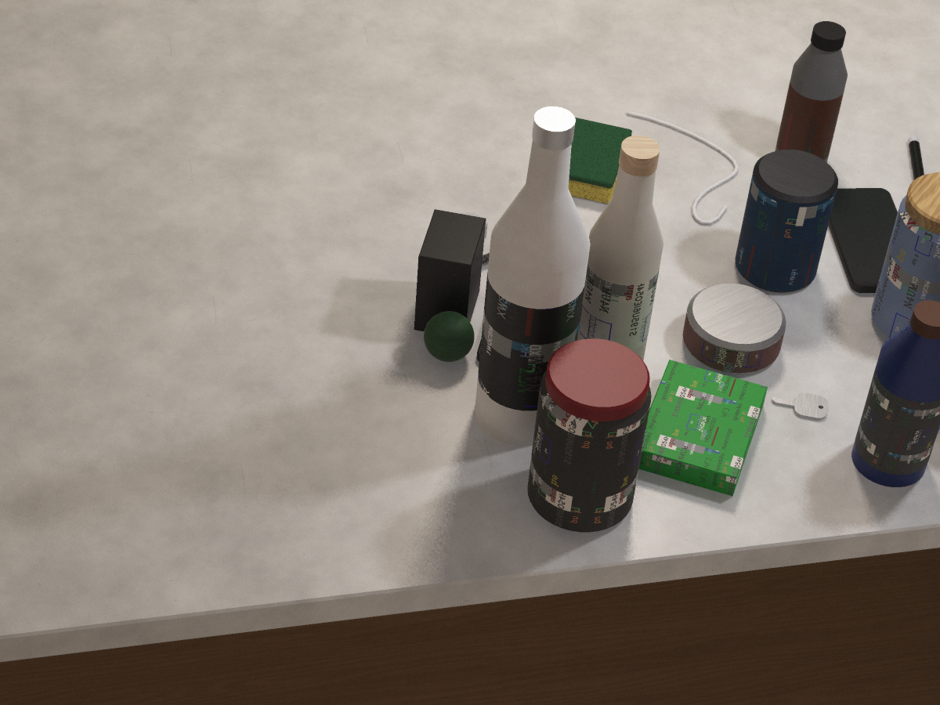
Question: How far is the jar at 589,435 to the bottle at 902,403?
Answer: Roughly 0.26 m.

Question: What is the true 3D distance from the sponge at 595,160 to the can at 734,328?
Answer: Roughly 0.26 m.

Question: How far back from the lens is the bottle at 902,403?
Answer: Roughly 1.53 m.

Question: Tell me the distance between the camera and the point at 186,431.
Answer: Roughly 1.59 m.

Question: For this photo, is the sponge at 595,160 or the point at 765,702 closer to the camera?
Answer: The sponge at 595,160.

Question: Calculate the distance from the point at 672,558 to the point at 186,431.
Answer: Roughly 0.40 m.

